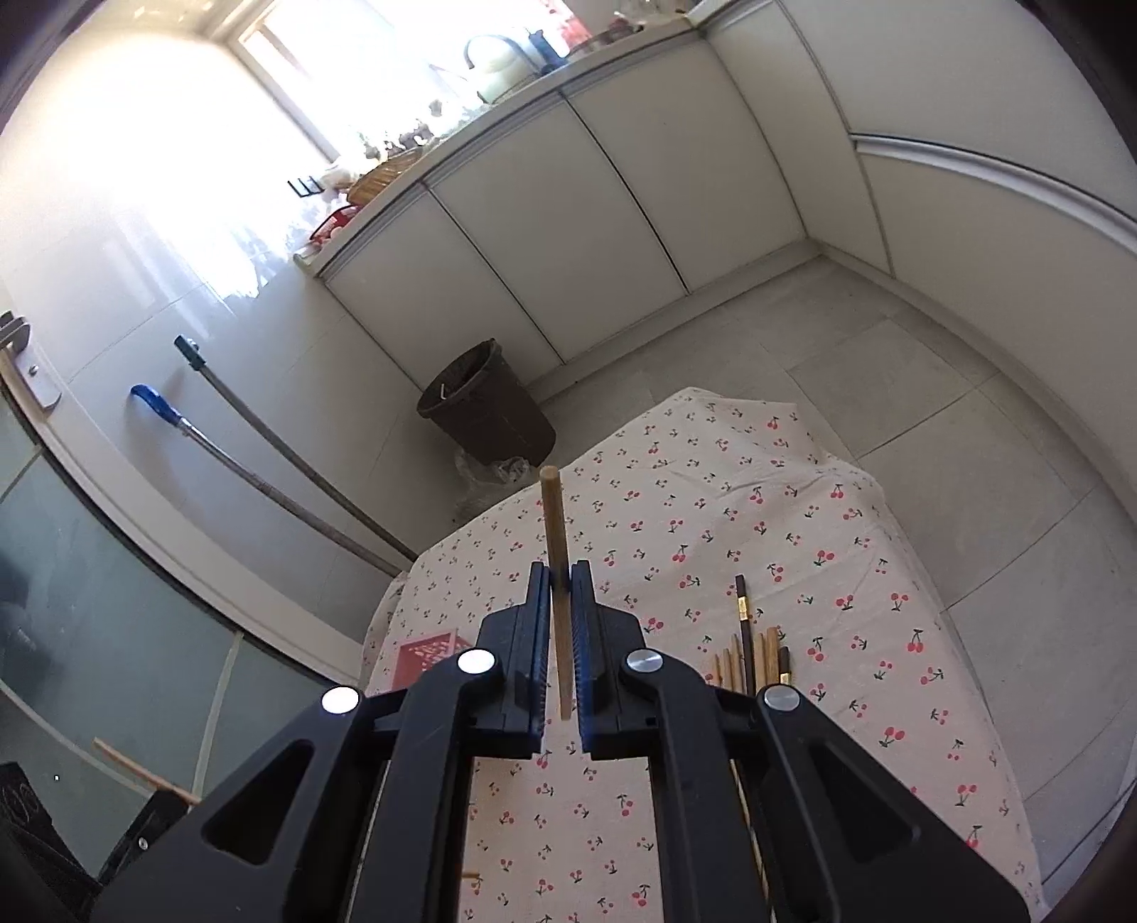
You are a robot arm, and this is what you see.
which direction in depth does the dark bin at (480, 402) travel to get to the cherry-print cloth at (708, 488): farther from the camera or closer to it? closer
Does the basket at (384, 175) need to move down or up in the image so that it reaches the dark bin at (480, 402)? down
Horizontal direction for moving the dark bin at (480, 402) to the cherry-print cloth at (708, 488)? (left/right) right
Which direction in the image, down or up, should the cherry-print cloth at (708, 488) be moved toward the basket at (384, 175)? up
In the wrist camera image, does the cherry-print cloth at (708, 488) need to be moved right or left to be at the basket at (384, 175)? left
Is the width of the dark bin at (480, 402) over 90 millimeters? yes
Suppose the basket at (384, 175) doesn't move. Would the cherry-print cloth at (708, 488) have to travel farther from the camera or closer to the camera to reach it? farther
